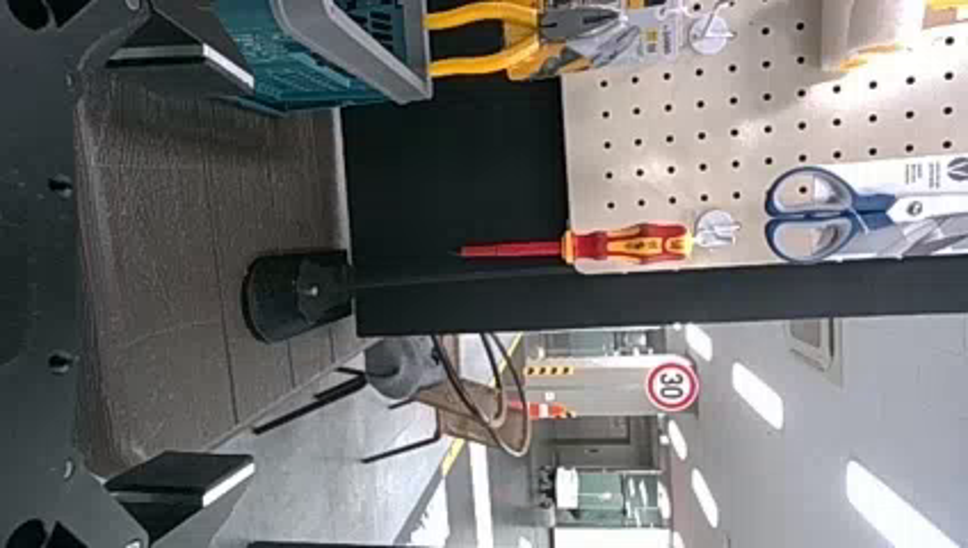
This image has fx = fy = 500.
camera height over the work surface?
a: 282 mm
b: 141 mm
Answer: a
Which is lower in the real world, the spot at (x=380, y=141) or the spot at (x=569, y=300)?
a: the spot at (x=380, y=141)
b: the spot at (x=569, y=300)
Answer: a
